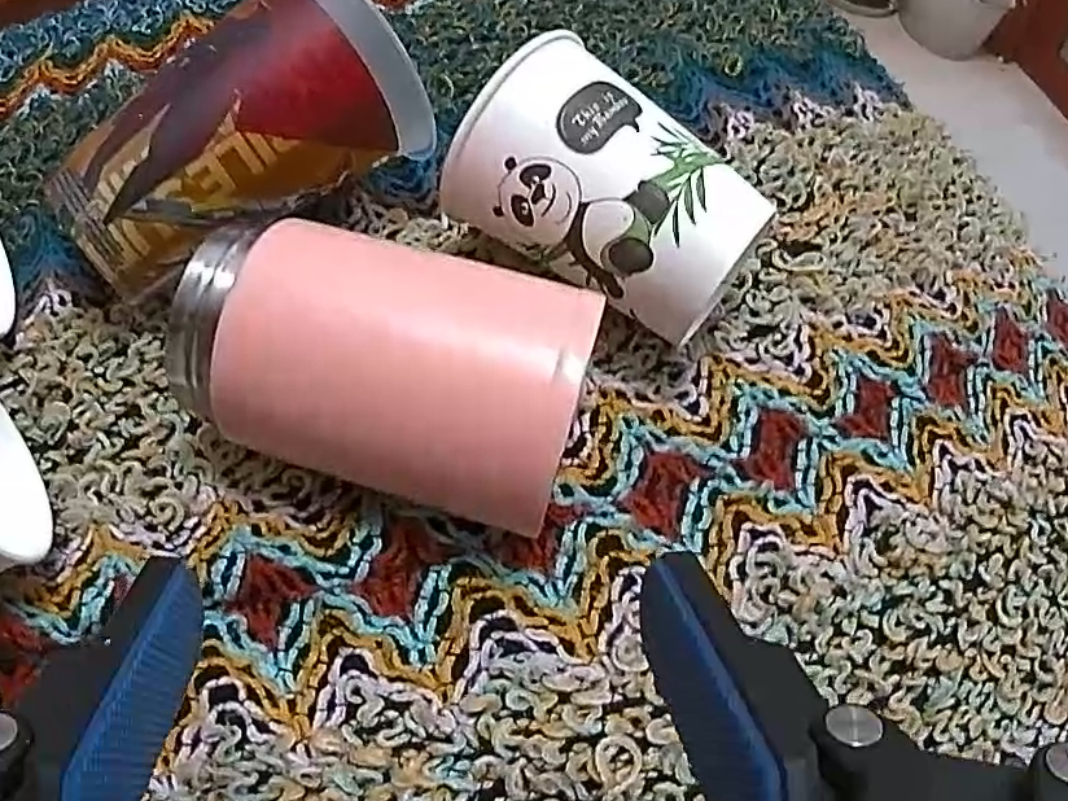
Question: To put a marker next to the panda cup on the side nearest the pink tumbler, should it go on the left or right of the panda cup in the photo?
A: right
B: left
Answer: B

Question: If this image loads line by line from the bottom up, which of the panda cup or the pink tumbler appears on screen first?
A: the panda cup
B: the pink tumbler
Answer: B

Question: On a mirror-reversed display of this view, which side of the pink tumbler would the panda cup show up on, left or right?
A: right
B: left
Answer: B

